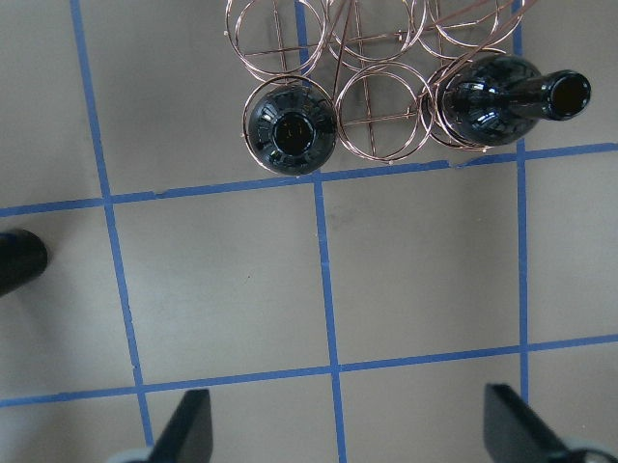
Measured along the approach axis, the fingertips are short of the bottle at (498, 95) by 18.1 centimetres.
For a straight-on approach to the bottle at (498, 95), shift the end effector 12.5 centimetres right and 14.2 centimetres up.
